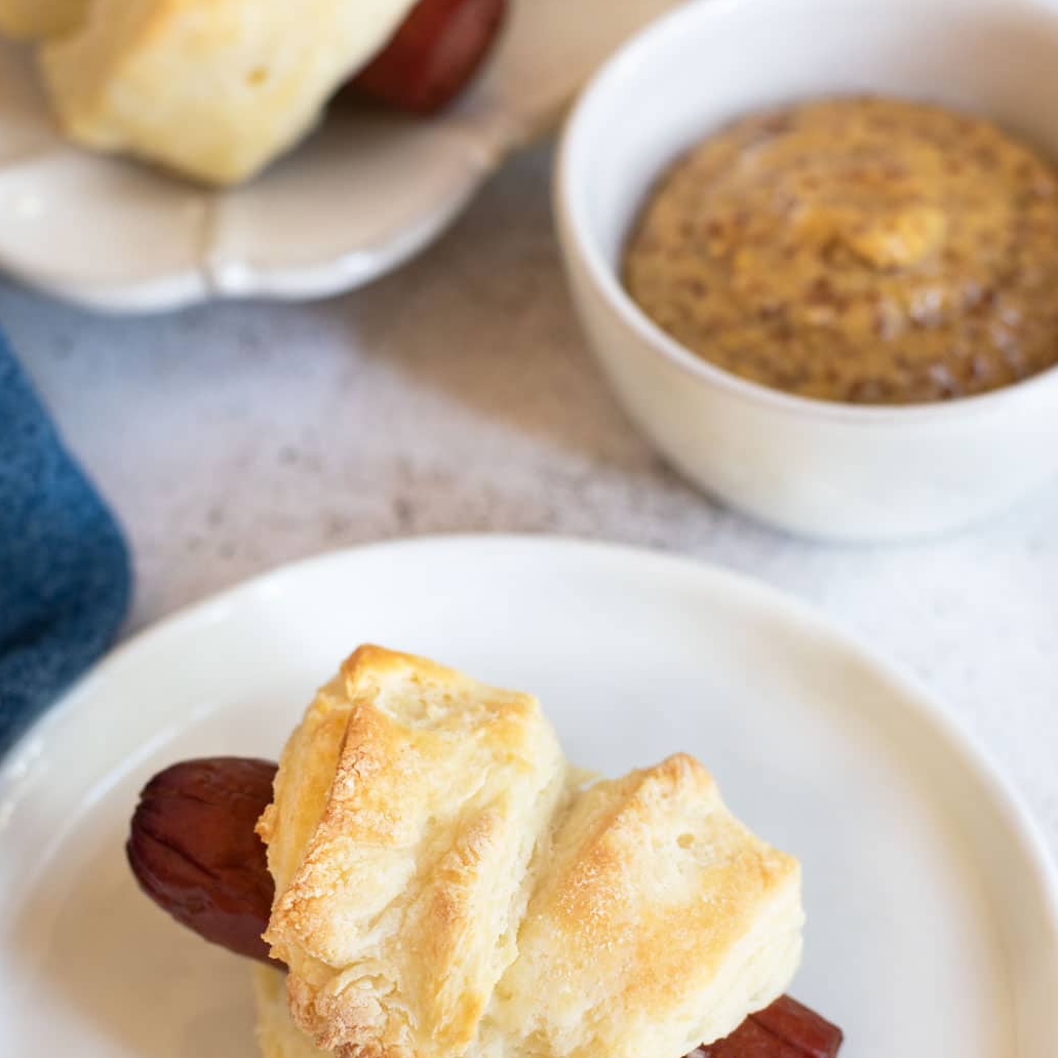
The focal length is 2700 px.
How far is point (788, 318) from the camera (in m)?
0.490
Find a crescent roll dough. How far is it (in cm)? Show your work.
Pixel: (495, 934)
Opposite edges: (269, 934), (798, 928)
Apparent span = sqrt((798 - 269)^2 + (934 - 928)^2) = 529 px
True span: about 7.8 cm
Depth = focal length * true span / apparent span = 2700 * 7.8 / 529 = 39.8 cm
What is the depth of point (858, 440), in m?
0.464
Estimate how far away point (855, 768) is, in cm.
45.4
